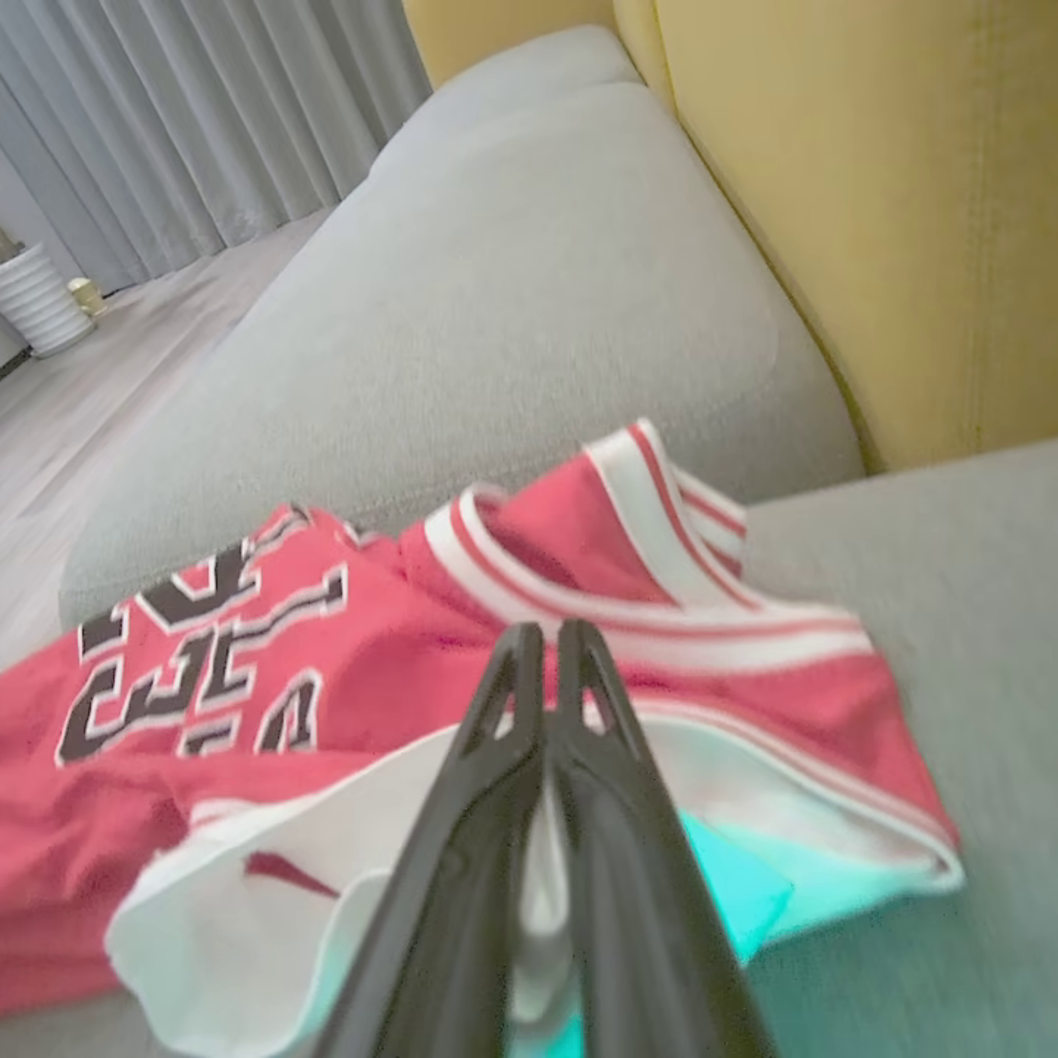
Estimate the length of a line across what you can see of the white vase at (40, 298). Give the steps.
Real span ~ 29.0 cm
Edges: (7, 322), (65, 280)
Span in pixels = sqrt((65 - 7)**2 + (322 - 280)**2) = 72 px
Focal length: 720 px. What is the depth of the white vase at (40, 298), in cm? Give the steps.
Depth = focal length * real span / span in pixels = 720 * 29.0 / 72 = 290.0 cm
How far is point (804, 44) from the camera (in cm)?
37.9
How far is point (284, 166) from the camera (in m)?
3.25
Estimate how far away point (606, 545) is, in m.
0.19
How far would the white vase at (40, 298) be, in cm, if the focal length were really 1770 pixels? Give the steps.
Depth = focal length * real span / span in pixels = 1770 * 29.0 / 72 = 712.9 cm
